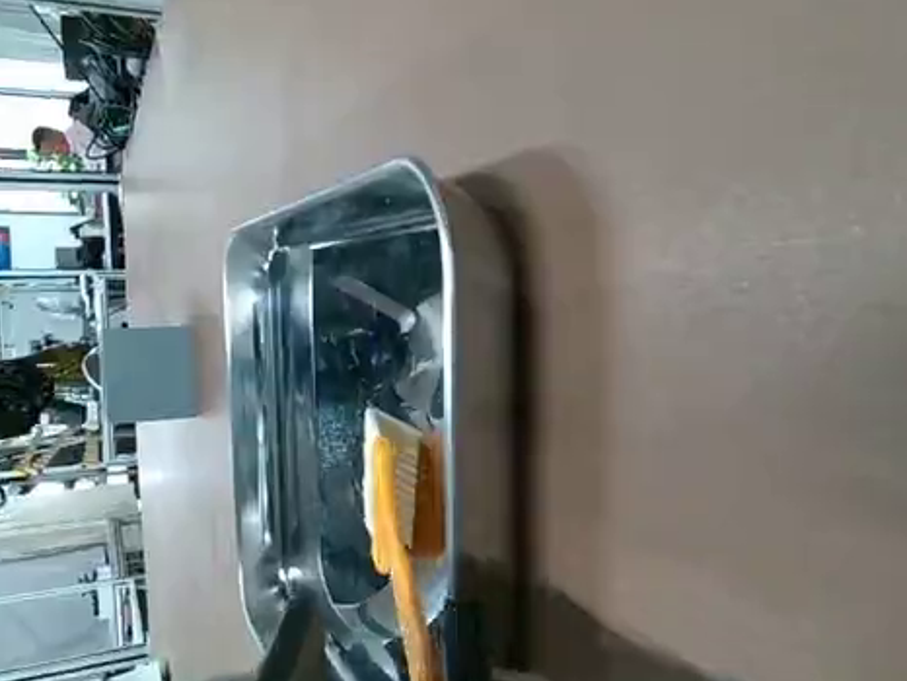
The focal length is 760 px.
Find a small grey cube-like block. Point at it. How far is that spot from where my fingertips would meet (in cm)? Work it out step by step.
Where the fingertips would meet: at (385, 628), depth: about 15.6 cm
Small grey cube-like block: at (148, 370), depth: about 71.0 cm
Ahead = object depth - fingertip depth = 71.0 - 15.6 = 55.4 cm
Right of the fingertips: about -25.4 cm
Down from the fingertips: about -4.9 cm
Straight-line distance = sqrt(ahead^2 + right^2 + down^2) = sqrt(55.4^2 + (-25.4)^2 + (-4.9)^2) = 61.1 cm
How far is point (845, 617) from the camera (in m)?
0.101
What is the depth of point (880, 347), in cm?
9.4
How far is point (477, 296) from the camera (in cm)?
16.1
